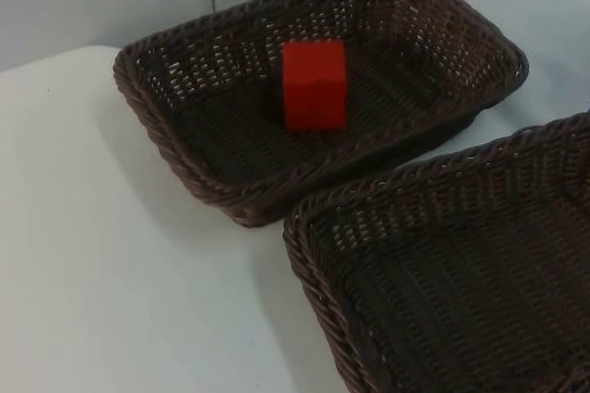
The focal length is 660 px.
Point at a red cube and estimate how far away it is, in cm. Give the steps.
Position in the image: (314, 83)
Edge pixels: (314, 41), (314, 130)
Span in the image = 130 - 41 = 89 px
True span: about 6.9 cm
Depth = focal length * true span / span in the image = 660 * 6.9 / 89 = 51.2 cm
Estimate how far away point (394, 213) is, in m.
0.479
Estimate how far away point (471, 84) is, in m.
0.566
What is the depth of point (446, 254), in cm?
49.1
